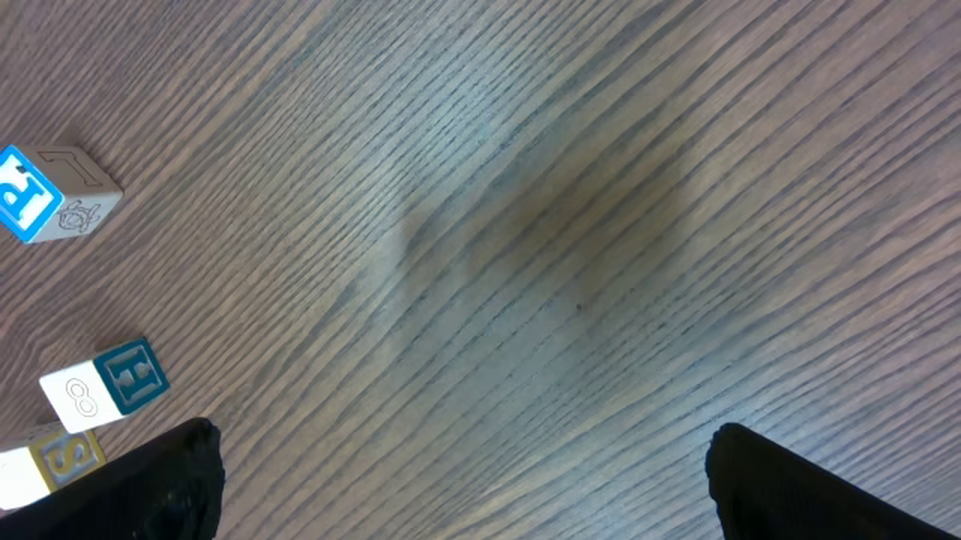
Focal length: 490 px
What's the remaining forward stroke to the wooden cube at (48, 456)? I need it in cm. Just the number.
10.5

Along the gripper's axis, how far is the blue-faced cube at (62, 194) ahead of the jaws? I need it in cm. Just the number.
12.5

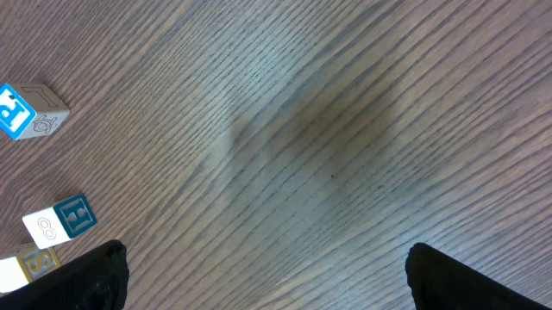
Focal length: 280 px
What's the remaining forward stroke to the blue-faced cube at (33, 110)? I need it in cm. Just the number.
12.5

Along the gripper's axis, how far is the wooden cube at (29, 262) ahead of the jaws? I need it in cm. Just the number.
10.6

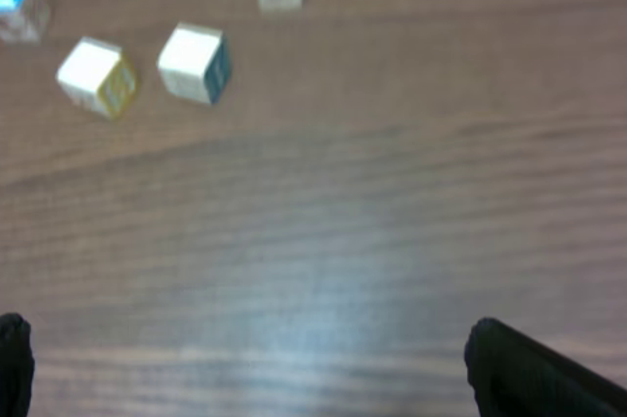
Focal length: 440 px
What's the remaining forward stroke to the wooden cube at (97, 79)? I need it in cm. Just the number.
18.5

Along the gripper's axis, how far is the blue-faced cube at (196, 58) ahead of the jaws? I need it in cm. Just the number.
19.1

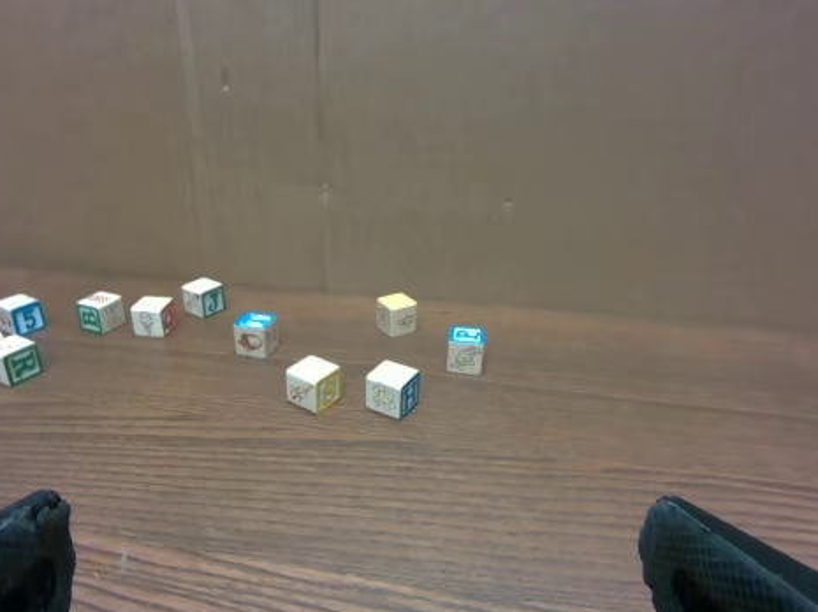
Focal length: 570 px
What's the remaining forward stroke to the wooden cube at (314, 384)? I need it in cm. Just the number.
29.7

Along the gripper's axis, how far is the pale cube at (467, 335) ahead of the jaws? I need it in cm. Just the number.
37.3

